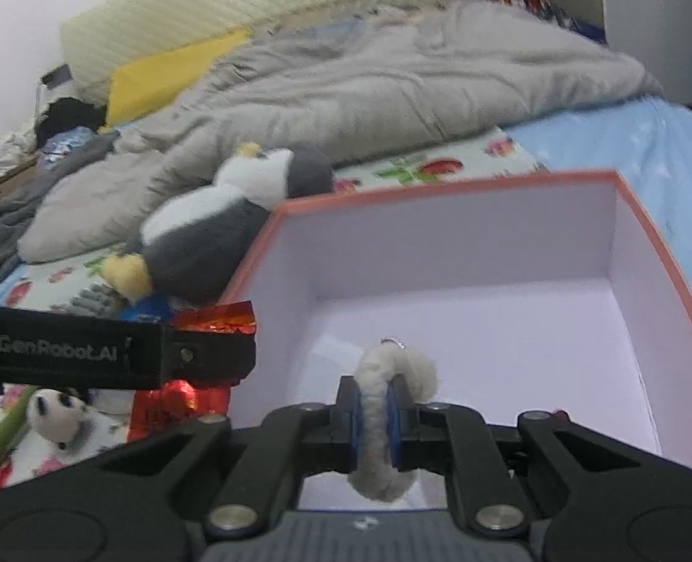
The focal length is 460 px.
Report the depth value at the surface at 207,23. Answer in centimetres. No need to be exact. Don't use digits.
=> One hundred sixty-two centimetres.
How much distance separates the camera from the surface at 591,84? Answer in centimetres. No need to be exact. Don't use digits.
=> Sixty-eight centimetres.
Please report the distance between the lens and the surface at 287,296. Answer in centimetres. No need to be exact. Don't use digits.
=> Forty-one centimetres.
which of the surface at 671,203 and the surface at 513,374 does the camera see from farther away
=> The surface at 671,203.
Work out how far the surface at 479,401 is from the camera's viewpoint. Answer in centimetres. No need to be exact. Don't use digits.
=> Thirty-three centimetres.
I'm wondering how far the surface at 591,84 is from the surface at 513,374. Answer in centimetres. No need to be exact. Don't use digits.
=> Sixty-three centimetres.
Based on this photo, what's the distance between the surface at 287,296 and the surface at 671,203? Answer in centimetres. No need to be exact. Don't use digits.
=> Forty-six centimetres.
Estimate how far from the lens the surface at 456,420 is. Answer in centimetres. No need to be exact. Don't use digits.
=> Nine centimetres.
